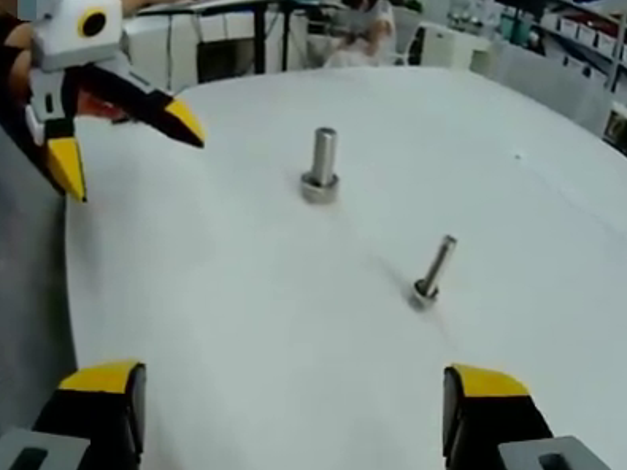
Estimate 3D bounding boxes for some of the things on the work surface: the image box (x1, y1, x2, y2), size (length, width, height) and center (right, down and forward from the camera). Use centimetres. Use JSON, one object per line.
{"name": "metal bolt", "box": [410, 235, 457, 310], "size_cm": [1.9, 1.1, 5.8], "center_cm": [7.9, 2.8, 21.3]}

